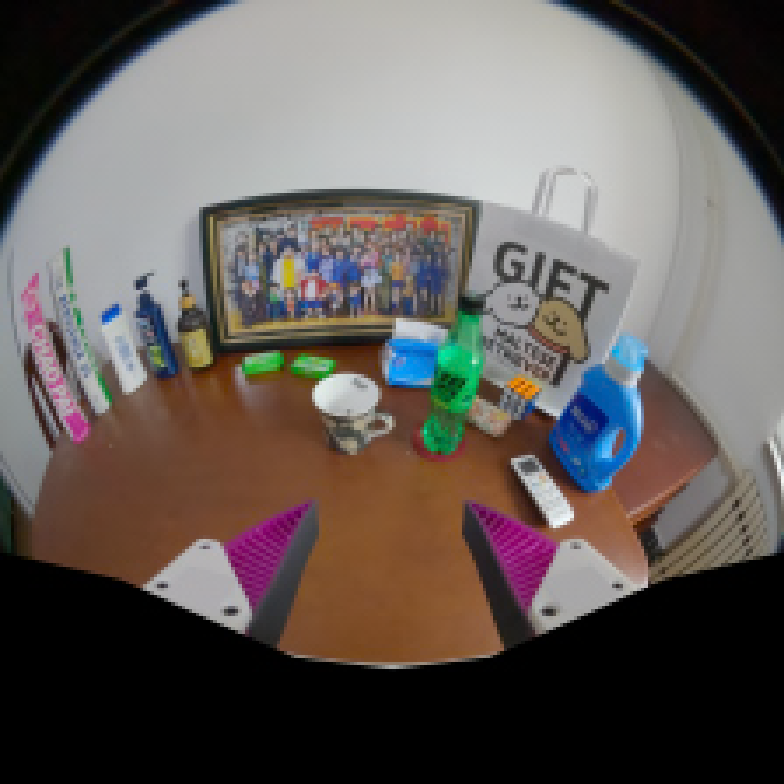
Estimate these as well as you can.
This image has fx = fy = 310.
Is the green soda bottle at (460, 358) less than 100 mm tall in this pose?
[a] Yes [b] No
b
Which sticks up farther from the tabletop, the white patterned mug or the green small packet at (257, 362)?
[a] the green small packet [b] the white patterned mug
b
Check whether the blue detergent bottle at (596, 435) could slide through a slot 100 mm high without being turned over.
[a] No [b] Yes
a
